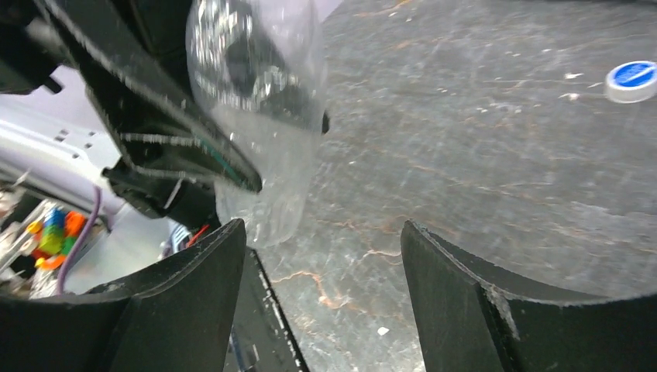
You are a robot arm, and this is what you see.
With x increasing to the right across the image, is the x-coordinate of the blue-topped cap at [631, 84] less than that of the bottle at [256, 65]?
No
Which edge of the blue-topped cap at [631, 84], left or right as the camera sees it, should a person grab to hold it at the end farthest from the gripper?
Right
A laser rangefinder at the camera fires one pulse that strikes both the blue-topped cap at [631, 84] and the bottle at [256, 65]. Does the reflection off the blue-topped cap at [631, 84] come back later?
Yes
